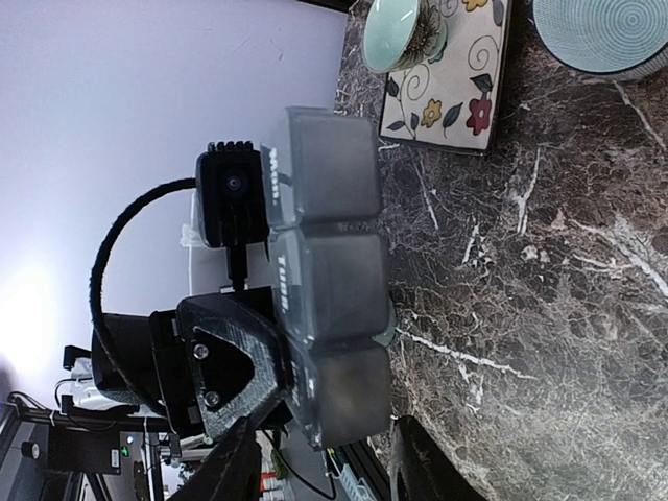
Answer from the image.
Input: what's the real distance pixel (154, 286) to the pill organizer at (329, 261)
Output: About 69.4 cm.
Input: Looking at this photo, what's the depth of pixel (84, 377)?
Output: About 34.0 cm.
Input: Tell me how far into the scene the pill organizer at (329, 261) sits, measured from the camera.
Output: 8.0 cm or so.
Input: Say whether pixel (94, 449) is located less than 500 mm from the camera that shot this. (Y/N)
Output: N.
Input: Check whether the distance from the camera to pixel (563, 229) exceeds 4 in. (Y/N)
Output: Y.
